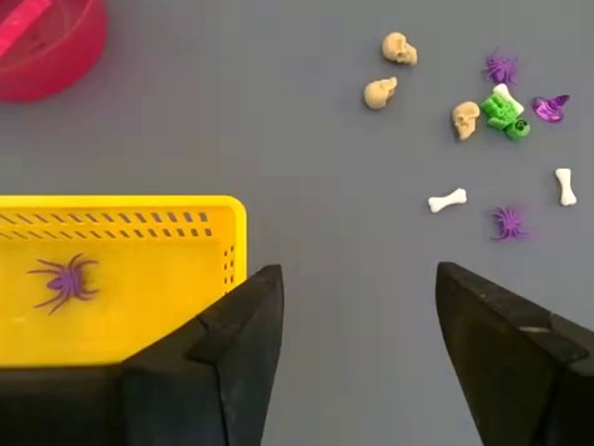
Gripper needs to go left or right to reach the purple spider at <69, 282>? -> Hmm, left.
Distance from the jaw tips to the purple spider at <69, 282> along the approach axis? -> I'd say 91 millimeters.
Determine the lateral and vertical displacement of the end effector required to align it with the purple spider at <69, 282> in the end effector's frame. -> Move the gripper 141 millimeters left and 49 millimeters down.
